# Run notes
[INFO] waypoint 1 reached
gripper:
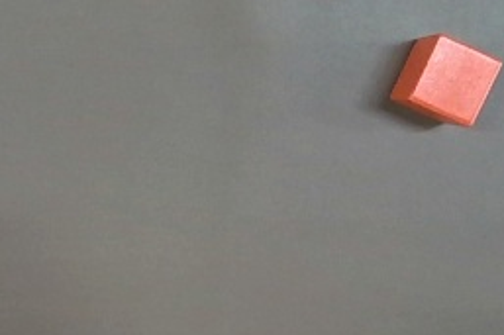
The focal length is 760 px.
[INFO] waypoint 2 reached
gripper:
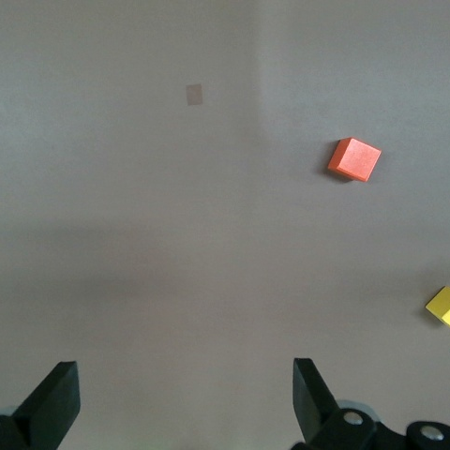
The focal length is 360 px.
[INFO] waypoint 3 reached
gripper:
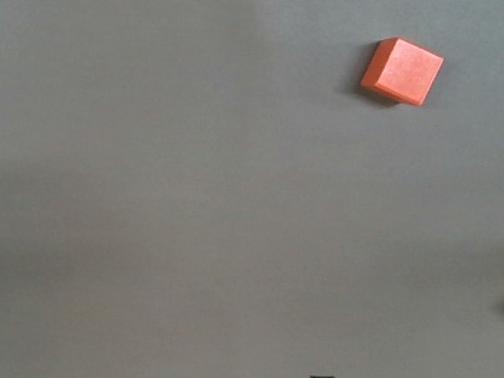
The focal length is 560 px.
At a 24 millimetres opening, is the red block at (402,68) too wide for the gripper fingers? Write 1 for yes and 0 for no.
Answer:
1
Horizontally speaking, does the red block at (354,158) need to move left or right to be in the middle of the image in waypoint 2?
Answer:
left
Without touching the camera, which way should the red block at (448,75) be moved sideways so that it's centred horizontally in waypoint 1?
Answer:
left
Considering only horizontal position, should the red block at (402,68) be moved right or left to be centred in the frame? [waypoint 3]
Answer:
left
